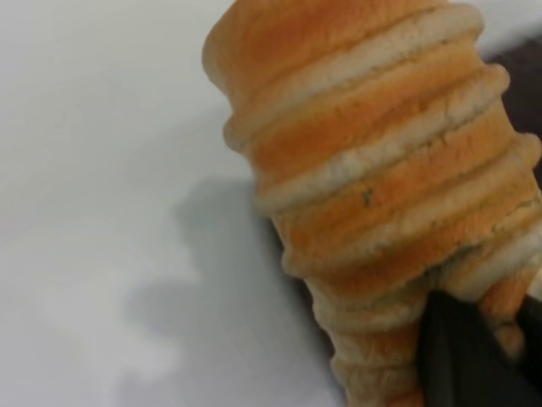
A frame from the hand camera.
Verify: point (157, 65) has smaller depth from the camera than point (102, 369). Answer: No.
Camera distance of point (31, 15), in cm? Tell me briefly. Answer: The distance from the camera to point (31, 15) is 36.5 centimetres.
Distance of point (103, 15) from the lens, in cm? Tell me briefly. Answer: Relative to the camera, point (103, 15) sits at a depth of 37.3 centimetres.
